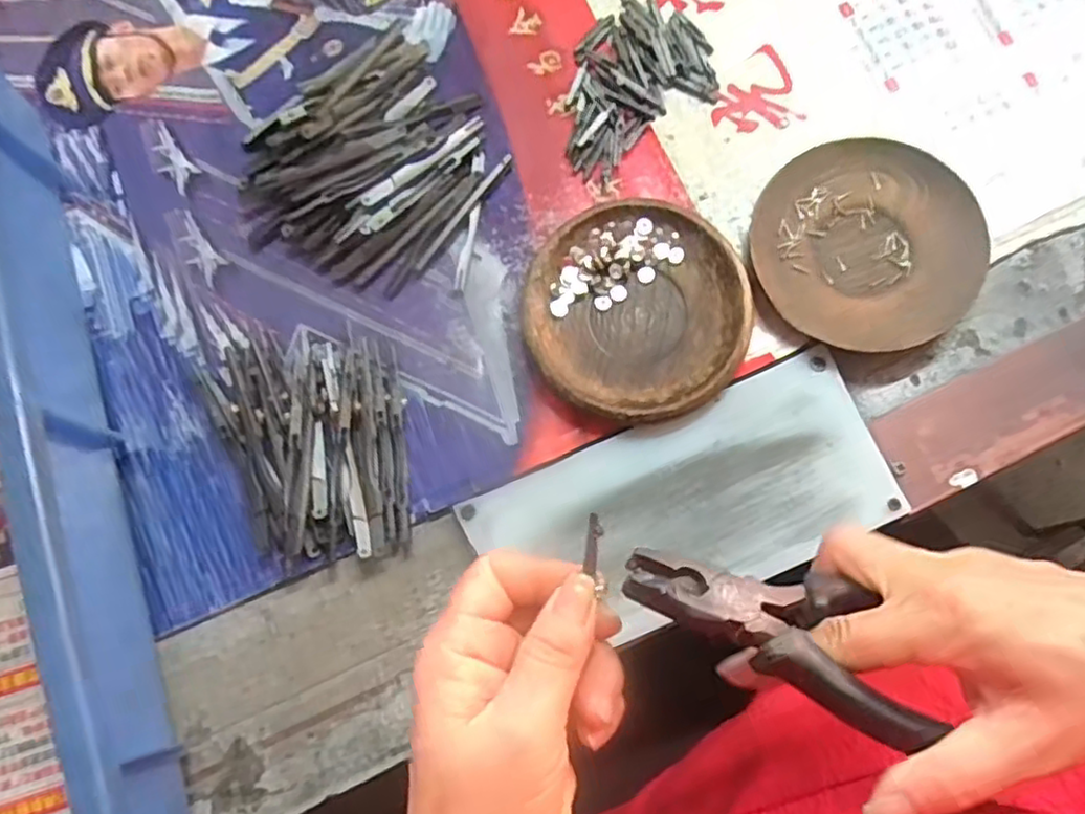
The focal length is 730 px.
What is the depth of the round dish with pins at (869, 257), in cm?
37.4
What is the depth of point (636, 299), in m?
0.356
